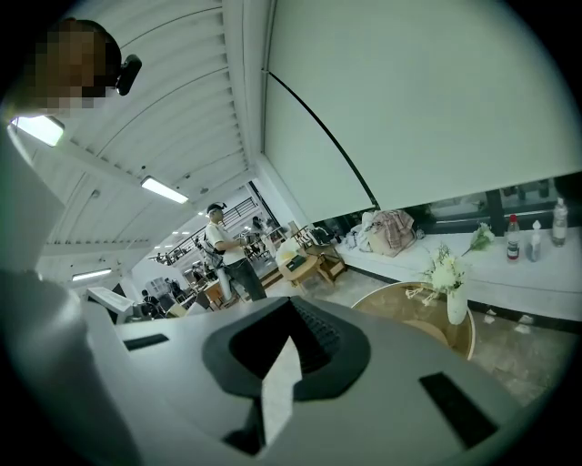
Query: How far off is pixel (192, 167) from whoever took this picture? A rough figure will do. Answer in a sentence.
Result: Measured from the camera, pixel (192, 167) is 2.1 metres away.
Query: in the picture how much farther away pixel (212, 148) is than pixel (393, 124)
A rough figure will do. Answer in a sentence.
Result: Depth-wise, pixel (212, 148) exceeds pixel (393, 124) by 1.5 metres.
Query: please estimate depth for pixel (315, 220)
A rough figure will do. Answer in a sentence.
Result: Looking through the camera, pixel (315, 220) is about 2.6 metres away.
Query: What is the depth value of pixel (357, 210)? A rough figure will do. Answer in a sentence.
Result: The picture puts pixel (357, 210) at a depth of 1.3 metres.
